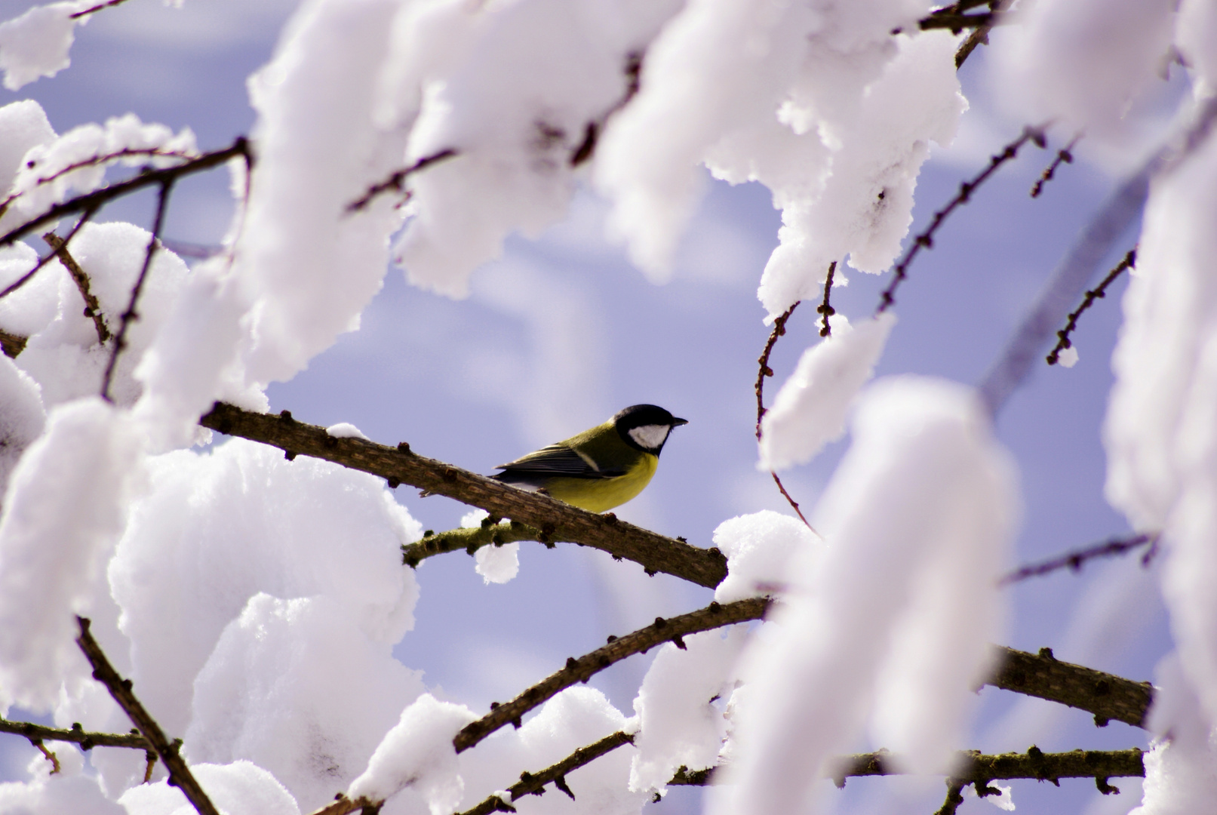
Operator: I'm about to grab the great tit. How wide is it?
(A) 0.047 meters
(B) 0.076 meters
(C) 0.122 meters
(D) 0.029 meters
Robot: (A) 0.047 meters
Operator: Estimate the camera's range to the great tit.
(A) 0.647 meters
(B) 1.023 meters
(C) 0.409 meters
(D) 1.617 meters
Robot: (A) 0.647 meters
